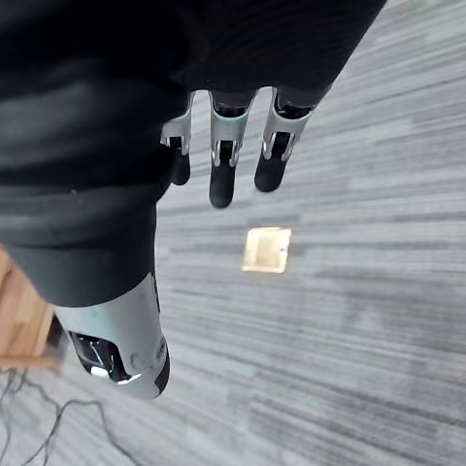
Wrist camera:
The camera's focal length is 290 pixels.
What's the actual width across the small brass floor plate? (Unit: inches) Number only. 4.1
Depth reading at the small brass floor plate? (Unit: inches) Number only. 27.9
